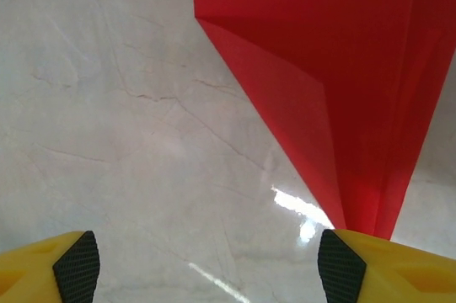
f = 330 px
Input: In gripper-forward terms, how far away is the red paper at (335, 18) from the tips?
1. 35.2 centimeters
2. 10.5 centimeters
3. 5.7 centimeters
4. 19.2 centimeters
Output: 3
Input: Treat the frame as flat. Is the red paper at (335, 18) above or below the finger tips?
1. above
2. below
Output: 1
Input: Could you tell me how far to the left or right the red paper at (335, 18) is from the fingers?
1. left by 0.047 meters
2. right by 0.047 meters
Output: 2
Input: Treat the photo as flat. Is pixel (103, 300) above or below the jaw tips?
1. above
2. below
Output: 2
